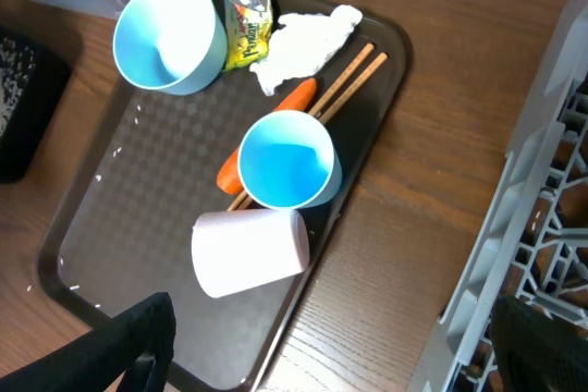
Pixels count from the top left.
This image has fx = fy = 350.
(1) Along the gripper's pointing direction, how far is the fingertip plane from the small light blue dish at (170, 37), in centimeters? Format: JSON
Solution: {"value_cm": 35.5}
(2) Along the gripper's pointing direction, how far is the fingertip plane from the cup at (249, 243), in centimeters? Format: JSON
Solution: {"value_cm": 17.2}
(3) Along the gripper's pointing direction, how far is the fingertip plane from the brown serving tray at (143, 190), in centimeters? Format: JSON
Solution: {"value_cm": 28.2}
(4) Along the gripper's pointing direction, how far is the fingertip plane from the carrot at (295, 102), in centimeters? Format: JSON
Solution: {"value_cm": 27.4}
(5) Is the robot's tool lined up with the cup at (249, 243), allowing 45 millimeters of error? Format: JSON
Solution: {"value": false}
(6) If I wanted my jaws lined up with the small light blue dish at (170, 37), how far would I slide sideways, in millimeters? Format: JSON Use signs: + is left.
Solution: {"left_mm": 189}
